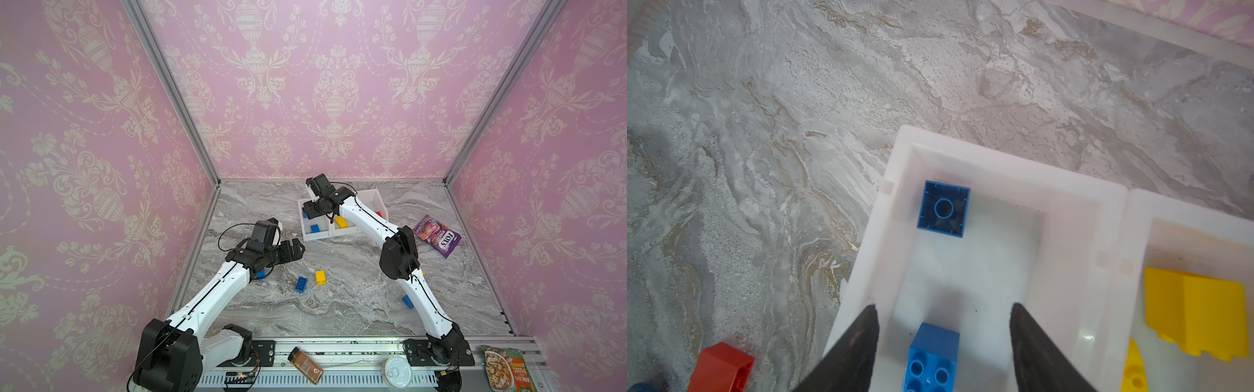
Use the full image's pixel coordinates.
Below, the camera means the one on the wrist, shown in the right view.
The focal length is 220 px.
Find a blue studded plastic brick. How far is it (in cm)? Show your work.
Pixel: (932, 356)
Endpoints: (907, 356), (957, 365)
Apparent size = √((957 - 907)² + (365 - 356)²) = 51 px
Actual size ≈ 3.2 cm
Distance from the camera = focal length · actual size / apparent size = 220 · 3.2 / 51 = 13.8 cm
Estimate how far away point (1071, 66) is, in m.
0.200
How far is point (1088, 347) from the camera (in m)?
0.097
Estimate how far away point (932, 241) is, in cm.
19.0
